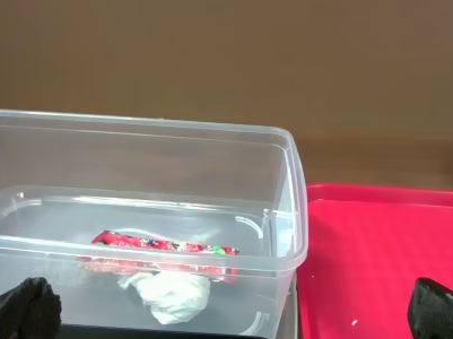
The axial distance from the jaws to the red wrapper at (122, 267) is 9.3 cm.
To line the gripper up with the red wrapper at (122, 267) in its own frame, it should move 6.4 cm left and 7.2 cm down.
